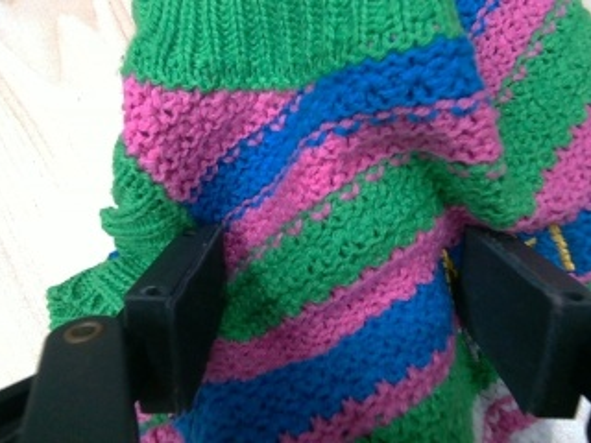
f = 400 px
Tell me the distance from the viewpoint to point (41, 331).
About 12.5 cm
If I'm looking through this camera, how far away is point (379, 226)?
About 7.6 cm
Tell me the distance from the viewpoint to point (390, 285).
About 7.9 cm
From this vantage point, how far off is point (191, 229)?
About 8.6 cm
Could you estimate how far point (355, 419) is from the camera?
About 7.7 cm
